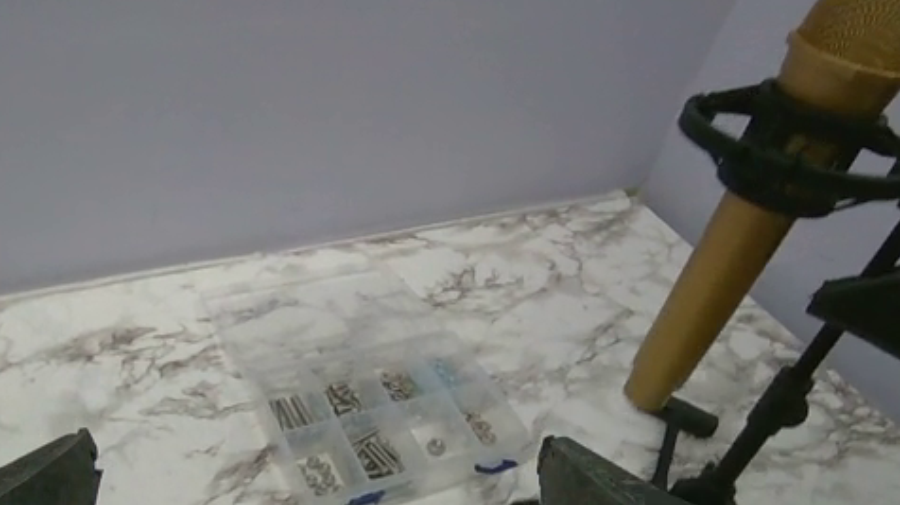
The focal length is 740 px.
Is the gold microphone at (857, 50) located at the right of the gripper, in this picture? Answer: yes
Checking: how far is the gold microphone at (857, 50) from my camera right now? Use centimeters. Number only. Answer: 28.7
